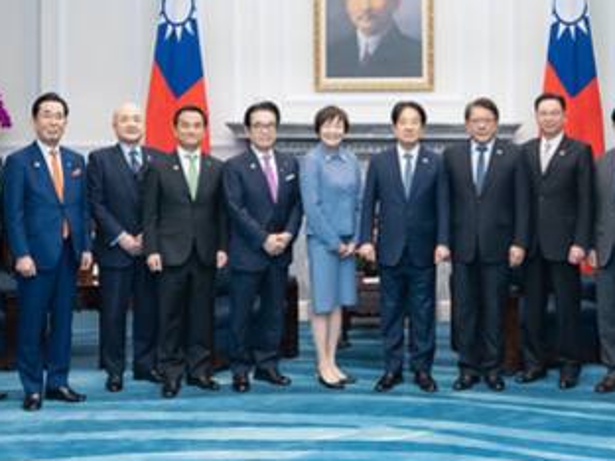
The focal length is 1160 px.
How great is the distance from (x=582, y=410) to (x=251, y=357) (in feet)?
5.82

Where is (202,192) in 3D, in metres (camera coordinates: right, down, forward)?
(-0.54, -0.20, 6.00)

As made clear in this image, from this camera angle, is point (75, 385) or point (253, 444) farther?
point (75, 385)

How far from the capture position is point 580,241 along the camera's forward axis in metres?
5.98

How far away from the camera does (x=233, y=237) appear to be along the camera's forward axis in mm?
6087

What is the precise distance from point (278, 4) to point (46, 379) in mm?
3818

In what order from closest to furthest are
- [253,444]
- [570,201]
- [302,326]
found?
[253,444]
[570,201]
[302,326]

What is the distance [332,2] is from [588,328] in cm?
340

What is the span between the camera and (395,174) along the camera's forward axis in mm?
6012

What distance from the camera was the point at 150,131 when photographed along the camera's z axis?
27.9ft

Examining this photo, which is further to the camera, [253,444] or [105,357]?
[105,357]

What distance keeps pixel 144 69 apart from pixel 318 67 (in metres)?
1.40

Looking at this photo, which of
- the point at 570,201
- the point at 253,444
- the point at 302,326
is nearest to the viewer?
the point at 253,444

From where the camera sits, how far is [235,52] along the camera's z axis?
8840mm

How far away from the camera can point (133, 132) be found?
6.18m

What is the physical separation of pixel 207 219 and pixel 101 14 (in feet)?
12.1

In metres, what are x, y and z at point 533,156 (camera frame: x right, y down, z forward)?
(1.19, -0.39, 6.07)

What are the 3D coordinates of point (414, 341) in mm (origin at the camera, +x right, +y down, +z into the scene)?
(569, 582, 6158)

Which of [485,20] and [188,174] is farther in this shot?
[485,20]

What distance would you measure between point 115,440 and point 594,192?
8.90 feet

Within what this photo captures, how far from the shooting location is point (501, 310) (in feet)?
20.0

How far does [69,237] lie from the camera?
19.0ft

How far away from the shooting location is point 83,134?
30.1 feet
